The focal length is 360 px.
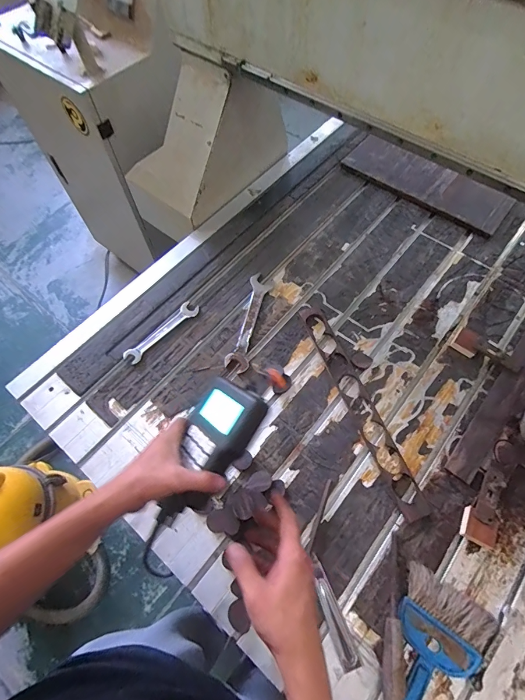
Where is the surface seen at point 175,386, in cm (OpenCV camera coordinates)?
(-18.1, 7.7, 75.1)

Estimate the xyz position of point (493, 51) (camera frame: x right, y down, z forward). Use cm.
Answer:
(29.0, -37.4, 45.2)

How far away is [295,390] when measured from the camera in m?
0.740

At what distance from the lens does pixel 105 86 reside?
0.960m

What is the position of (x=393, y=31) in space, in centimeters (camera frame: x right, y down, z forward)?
(18.3, -44.7, 50.5)

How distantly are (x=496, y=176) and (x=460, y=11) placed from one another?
0.707ft

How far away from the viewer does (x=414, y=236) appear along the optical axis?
921mm

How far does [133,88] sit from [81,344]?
77.1cm

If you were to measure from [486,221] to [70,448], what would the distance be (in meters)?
1.106

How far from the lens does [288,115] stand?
1.055 metres

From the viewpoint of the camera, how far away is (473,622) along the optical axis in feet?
1.781

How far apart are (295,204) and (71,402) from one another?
0.739 meters

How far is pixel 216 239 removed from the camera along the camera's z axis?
0.941 m

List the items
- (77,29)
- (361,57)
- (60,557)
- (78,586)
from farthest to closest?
(78,586), (77,29), (361,57), (60,557)

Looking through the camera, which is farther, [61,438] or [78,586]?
[78,586]

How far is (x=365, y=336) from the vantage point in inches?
31.16

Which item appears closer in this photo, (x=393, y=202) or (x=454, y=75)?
(x=454, y=75)

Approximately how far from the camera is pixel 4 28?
45.40 inches

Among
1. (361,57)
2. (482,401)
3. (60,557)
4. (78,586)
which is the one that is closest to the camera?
(60,557)

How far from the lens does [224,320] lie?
32.30 inches

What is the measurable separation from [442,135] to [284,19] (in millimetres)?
320

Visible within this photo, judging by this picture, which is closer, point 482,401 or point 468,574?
point 468,574

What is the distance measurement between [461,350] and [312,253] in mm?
408
